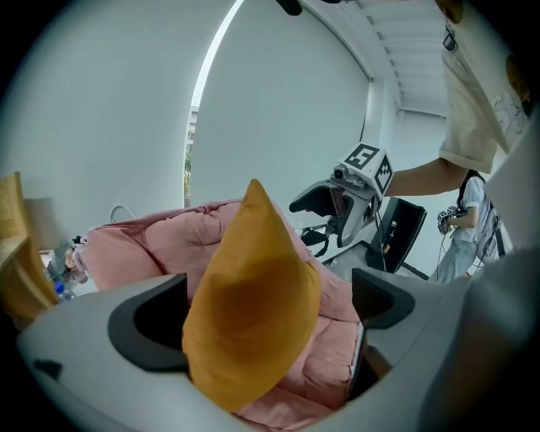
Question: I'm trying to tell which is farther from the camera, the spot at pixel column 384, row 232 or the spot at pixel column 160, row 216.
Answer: the spot at pixel column 384, row 232

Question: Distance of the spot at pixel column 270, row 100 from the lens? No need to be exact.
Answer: approx. 24 inches

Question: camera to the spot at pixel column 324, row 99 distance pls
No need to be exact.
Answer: approx. 32 inches

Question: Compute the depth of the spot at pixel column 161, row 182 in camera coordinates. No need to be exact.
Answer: approx. 22 inches

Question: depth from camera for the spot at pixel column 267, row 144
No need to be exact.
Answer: approx. 29 inches

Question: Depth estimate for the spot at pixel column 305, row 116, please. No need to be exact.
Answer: approx. 31 inches

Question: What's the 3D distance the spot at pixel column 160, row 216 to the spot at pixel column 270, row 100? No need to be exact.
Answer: approx. 32 inches

